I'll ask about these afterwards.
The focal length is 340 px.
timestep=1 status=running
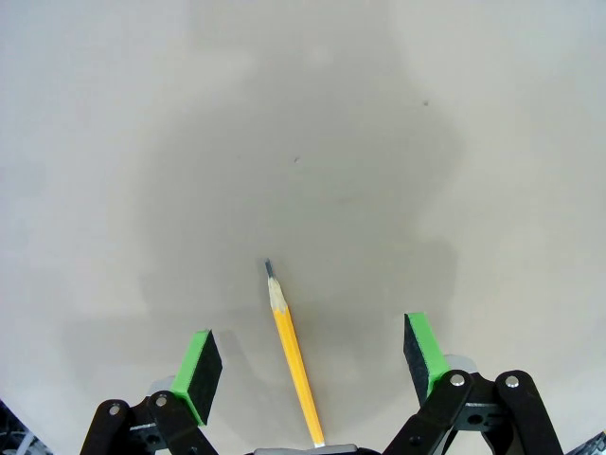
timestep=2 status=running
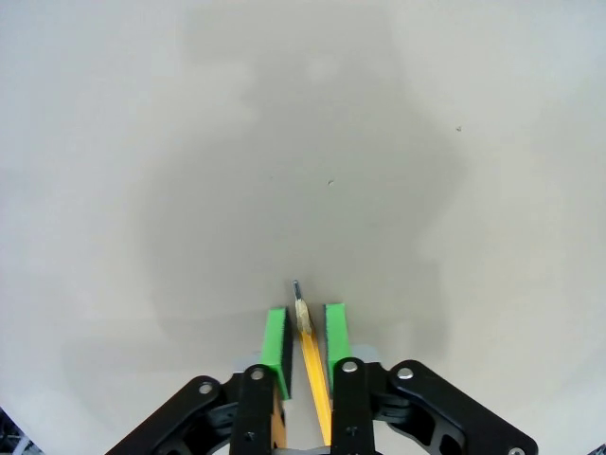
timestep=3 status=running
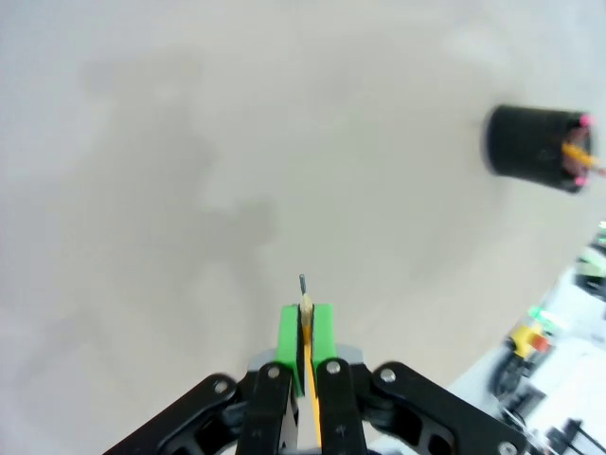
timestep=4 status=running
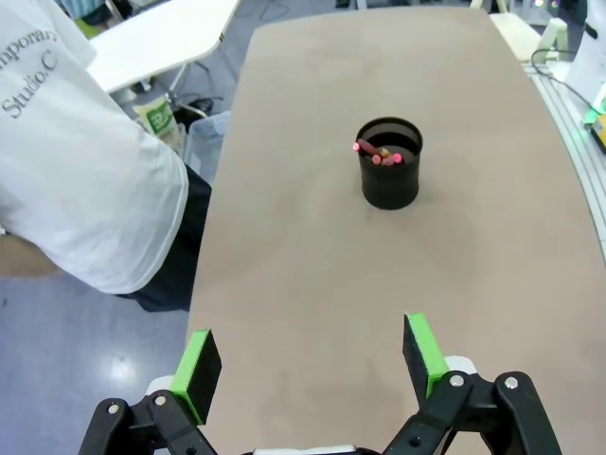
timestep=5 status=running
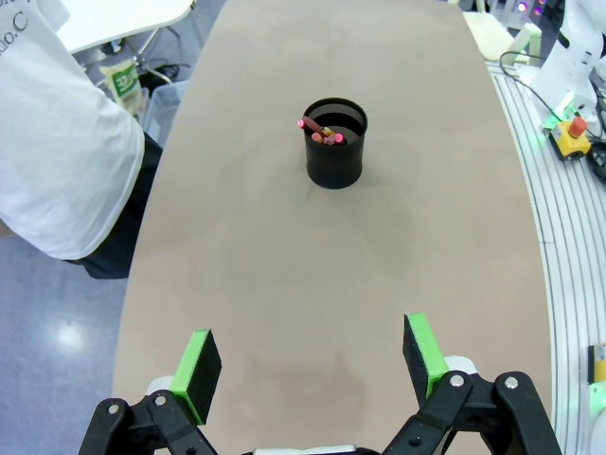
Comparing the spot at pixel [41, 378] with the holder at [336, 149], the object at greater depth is the spot at pixel [41, 378].
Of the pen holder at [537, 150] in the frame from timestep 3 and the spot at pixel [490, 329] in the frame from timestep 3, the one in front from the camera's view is the pen holder at [537, 150] in the frame from timestep 3.
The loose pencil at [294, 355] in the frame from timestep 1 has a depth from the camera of 17 centimeters.
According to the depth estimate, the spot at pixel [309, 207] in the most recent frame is 48 centimeters from the camera.
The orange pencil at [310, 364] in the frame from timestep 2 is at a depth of 16 centimeters.
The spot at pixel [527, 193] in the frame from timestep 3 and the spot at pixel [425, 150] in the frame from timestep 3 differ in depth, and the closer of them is the spot at pixel [425, 150] in the frame from timestep 3.
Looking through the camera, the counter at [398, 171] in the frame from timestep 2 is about 13 centimeters away.
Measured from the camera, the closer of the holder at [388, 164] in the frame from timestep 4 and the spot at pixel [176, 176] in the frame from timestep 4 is the holder at [388, 164] in the frame from timestep 4.
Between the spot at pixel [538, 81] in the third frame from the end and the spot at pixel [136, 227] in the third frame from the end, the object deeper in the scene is the spot at pixel [538, 81] in the third frame from the end.
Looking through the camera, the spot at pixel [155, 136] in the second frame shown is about 12 centimeters away.
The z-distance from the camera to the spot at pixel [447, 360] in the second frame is 17 centimeters.
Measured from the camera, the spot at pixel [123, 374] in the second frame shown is 18 centimeters away.
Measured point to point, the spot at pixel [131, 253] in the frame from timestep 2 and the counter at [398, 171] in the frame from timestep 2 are 12 centimeters apart.
